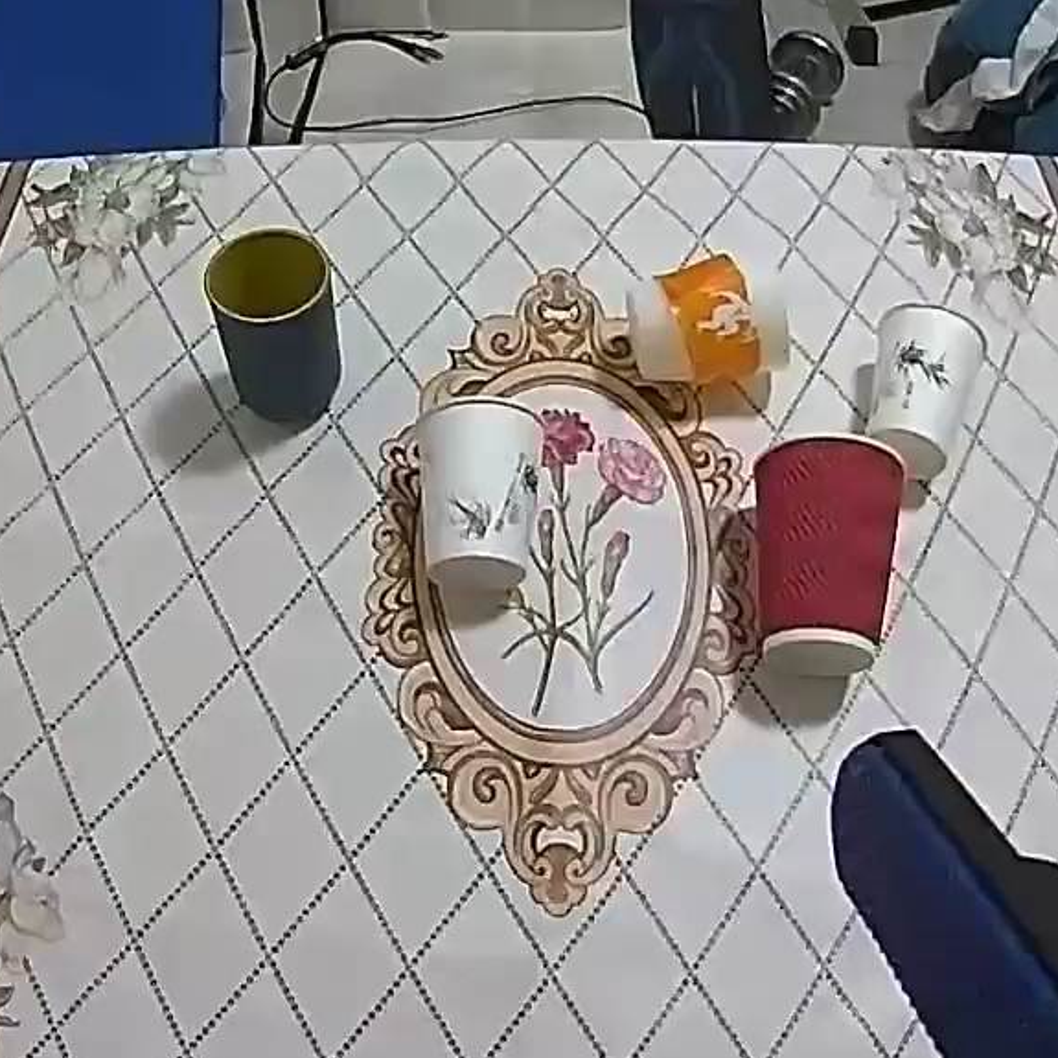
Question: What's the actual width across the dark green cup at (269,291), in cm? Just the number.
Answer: 6.5

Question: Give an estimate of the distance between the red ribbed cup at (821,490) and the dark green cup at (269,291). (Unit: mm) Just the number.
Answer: 331

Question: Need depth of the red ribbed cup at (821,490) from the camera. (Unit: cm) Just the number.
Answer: 55.5

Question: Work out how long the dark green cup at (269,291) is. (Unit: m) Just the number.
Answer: 0.121

